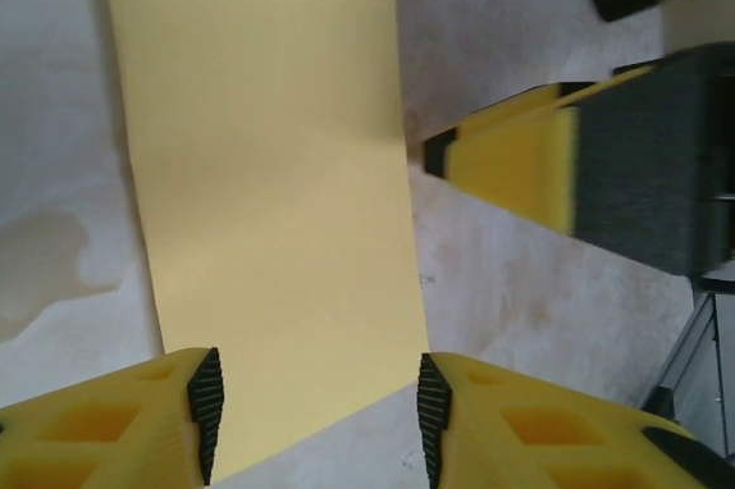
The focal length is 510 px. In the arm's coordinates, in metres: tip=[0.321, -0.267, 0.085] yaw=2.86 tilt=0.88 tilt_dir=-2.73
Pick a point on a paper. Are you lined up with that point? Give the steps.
Paper: at (261, 136)
Spot straight below the gripper: (154, 319)
Offset right in the image ~ 0.036 m
Offset up in the image ~ 0.057 m
Image right, in the arm's axes = (cos(yaw), sin(yaw)) = (cos(2.86), sin(2.86)) = (-0.961, 0.278)
Image up, in the arm's axes = (-sin(yaw), cos(yaw)) = (-0.278, -0.961)
Move = offset right * image right + offset up * image up = 0.036 * (-0.961, 0.278) + 0.057 * (-0.278, -0.961) = (-0.050, -0.045) m
Goal = tip + move = (0.321, -0.267) + (-0.050, -0.045) = (0.271, -0.312) m
Length of the move = sqrt((-0.050)**2 + (-0.045)**2) = 0.067 m
Lined up (within 0.02 m)? 0.067 >= 0.02, so no
